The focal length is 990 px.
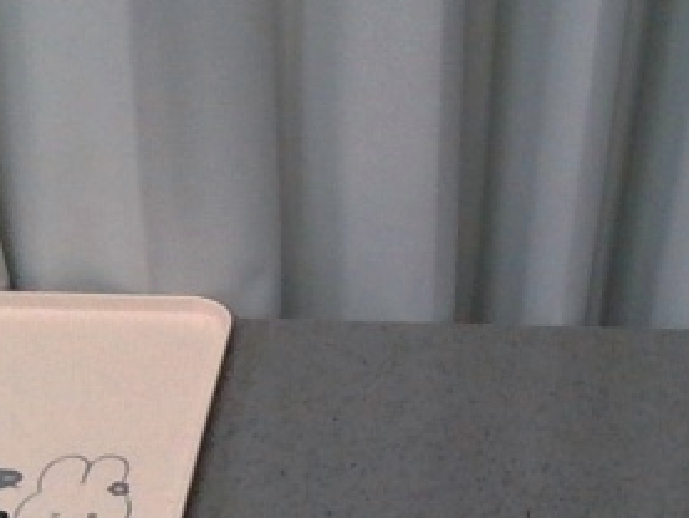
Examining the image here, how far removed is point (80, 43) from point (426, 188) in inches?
9.21

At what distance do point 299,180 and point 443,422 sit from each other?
191 mm

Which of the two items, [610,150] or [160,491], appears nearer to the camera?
[160,491]

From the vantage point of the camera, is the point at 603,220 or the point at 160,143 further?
the point at 603,220

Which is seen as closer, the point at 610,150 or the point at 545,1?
the point at 545,1

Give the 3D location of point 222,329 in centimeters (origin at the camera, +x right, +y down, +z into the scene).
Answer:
(-8.3, 4.9, 67.3)

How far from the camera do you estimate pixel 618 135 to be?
0.654 m

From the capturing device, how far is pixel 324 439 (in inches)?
22.66

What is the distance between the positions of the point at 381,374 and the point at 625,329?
183 millimetres

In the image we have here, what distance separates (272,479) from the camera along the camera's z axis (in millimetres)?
542

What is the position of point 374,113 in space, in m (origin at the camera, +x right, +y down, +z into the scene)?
(0.019, -0.091, 0.634)

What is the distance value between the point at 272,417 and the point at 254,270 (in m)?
0.129

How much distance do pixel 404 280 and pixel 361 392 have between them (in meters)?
0.102

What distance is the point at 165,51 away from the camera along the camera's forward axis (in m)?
0.603

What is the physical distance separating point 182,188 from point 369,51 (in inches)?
5.91

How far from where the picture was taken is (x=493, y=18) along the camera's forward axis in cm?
63.0

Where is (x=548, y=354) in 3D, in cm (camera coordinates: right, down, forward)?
(13.6, 6.4, 66.2)

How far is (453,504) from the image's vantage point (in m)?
0.523

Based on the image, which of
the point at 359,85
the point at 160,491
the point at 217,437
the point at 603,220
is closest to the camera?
the point at 160,491

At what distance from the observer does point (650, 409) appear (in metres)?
0.605

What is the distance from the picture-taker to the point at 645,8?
0.628m

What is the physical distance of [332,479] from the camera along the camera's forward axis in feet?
1.779

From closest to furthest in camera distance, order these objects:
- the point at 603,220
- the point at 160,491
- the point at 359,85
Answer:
the point at 160,491, the point at 359,85, the point at 603,220
